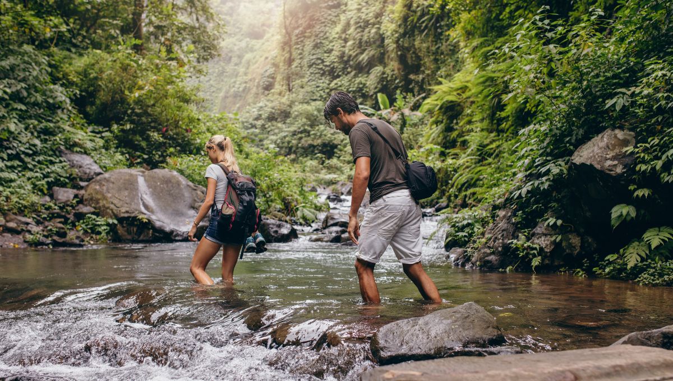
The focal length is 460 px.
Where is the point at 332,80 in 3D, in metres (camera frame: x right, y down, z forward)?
(-0.32, -8.40, 34.72)

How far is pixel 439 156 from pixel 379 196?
1197 centimetres

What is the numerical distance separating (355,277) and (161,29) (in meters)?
19.1

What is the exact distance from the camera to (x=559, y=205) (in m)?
6.81

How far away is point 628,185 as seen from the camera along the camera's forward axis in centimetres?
585

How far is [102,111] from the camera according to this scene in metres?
16.8

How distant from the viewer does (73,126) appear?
15.2 meters

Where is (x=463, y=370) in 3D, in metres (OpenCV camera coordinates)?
(0.59, 0.84, 2.13)

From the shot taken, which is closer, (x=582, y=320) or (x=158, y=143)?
(x=582, y=320)

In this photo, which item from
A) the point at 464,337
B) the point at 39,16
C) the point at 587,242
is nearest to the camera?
the point at 464,337

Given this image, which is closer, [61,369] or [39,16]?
[61,369]

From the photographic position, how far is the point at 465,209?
31.5 feet

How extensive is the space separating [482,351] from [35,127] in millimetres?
14497

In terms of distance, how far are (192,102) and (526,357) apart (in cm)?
1907

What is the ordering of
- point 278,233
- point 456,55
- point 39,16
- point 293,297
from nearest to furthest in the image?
point 293,297 → point 278,233 → point 39,16 → point 456,55

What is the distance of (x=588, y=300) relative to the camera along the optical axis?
4.64 m

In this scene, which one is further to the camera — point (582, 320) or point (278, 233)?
point (278, 233)

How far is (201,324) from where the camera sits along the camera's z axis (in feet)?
13.1

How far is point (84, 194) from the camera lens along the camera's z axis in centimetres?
1230

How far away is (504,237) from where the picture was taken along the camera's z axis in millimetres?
7508

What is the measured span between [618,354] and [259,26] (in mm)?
62632

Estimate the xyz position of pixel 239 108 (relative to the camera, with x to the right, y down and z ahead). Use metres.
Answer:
(-9.91, -8.37, 46.41)

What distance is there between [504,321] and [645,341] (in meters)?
1.25
